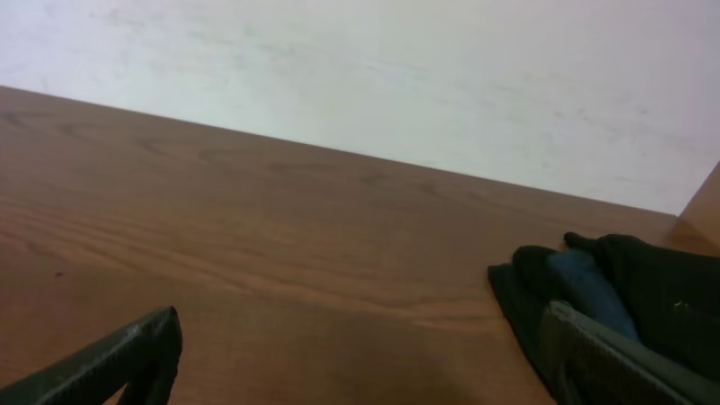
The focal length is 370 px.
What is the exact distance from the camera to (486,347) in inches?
12.36

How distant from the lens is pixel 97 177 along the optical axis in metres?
0.42

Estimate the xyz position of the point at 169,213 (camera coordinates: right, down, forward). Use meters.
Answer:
(-0.201, 0.013, 0.391)

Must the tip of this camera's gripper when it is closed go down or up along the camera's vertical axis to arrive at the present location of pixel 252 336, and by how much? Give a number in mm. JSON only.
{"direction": "down", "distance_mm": 70}

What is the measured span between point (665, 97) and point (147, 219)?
27.95 inches

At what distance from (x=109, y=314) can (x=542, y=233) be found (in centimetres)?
49.4

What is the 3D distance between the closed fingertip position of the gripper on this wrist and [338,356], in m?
0.20

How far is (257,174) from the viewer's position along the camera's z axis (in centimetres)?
49.0

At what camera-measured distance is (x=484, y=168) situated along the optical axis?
0.60 meters

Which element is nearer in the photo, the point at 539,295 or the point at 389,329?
the point at 389,329

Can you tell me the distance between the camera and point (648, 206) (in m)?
0.61

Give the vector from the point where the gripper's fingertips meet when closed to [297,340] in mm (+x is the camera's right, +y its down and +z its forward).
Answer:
(-46, 75, 192)

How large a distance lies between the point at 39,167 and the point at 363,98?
0.42 m

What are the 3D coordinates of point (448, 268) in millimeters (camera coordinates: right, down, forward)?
(99, 73, 396)

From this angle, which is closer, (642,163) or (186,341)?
(186,341)

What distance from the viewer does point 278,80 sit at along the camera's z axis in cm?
55.7

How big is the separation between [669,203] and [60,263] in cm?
83.8

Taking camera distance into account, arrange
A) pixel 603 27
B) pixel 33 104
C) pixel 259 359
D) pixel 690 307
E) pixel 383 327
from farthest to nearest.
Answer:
1. pixel 33 104
2. pixel 603 27
3. pixel 690 307
4. pixel 383 327
5. pixel 259 359

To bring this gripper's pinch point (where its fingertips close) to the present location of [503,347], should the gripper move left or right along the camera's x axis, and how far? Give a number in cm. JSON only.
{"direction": "right", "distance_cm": 12.8}

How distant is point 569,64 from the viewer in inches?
20.43

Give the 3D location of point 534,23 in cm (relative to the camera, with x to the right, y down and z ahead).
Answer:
(24.4, -24.4, 49.7)

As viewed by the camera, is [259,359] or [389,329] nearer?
[259,359]

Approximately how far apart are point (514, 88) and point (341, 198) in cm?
30.9

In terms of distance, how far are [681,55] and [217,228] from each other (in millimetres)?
655

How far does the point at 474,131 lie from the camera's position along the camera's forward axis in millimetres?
573

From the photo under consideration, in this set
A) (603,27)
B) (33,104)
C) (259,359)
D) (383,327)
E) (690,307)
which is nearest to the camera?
(259,359)

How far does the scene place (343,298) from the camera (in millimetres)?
332
